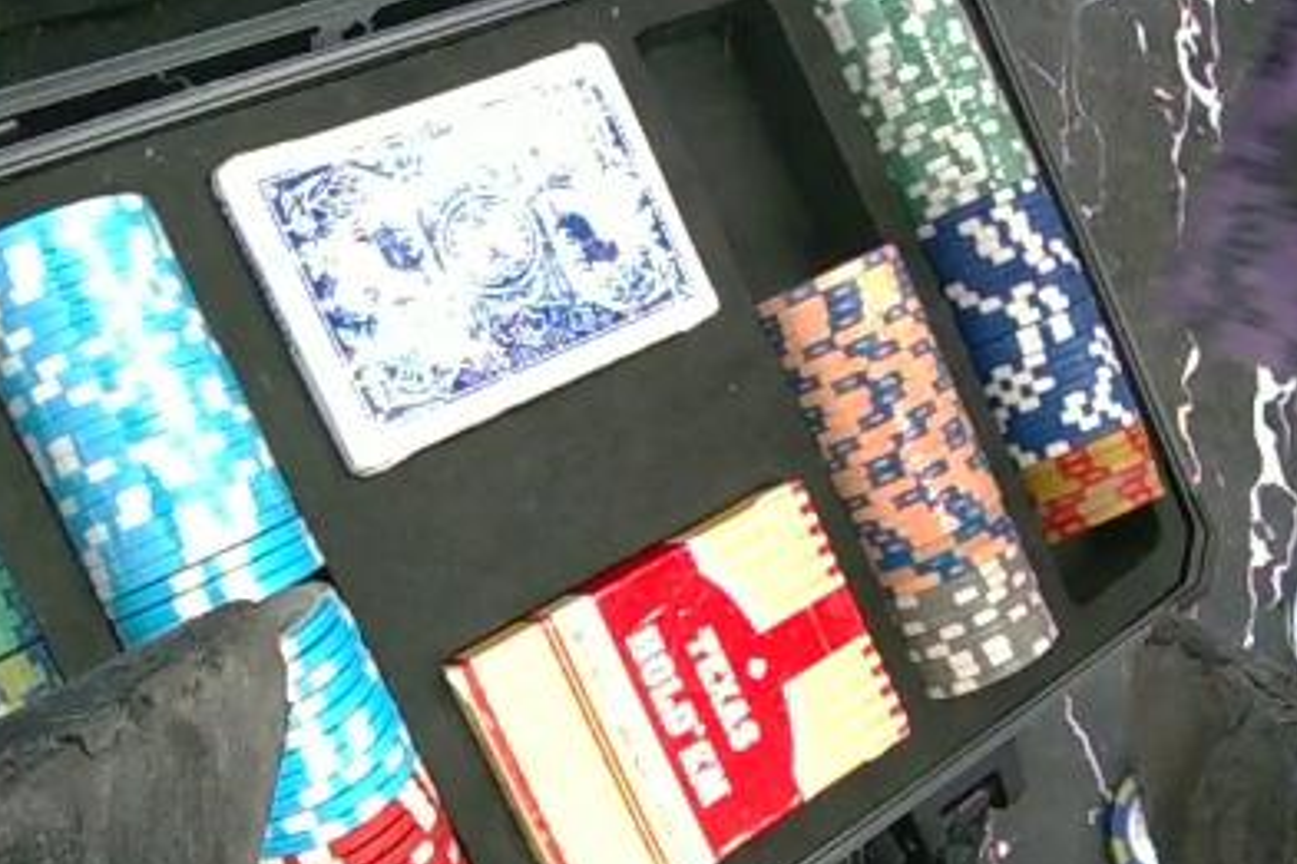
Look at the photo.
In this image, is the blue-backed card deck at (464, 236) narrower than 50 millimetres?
nope
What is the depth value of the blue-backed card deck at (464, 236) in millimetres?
296
